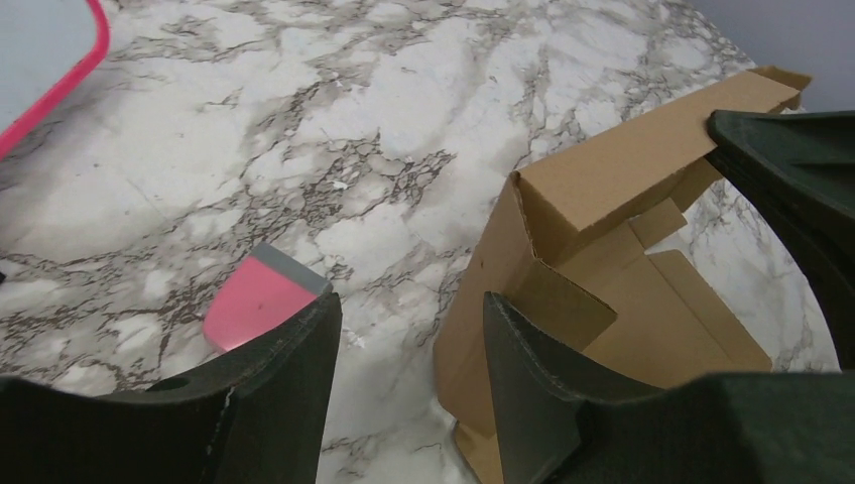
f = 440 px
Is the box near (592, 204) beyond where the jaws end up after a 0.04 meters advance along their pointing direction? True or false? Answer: false
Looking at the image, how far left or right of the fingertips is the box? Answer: right: 0.06 meters
